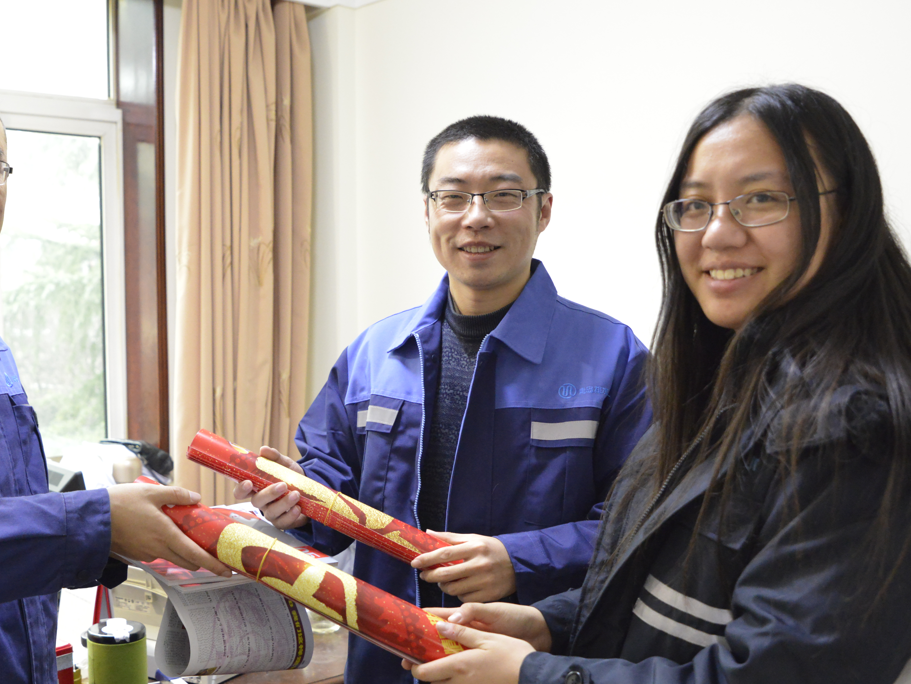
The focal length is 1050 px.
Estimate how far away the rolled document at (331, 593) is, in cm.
105.0
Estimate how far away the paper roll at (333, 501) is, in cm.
128.0
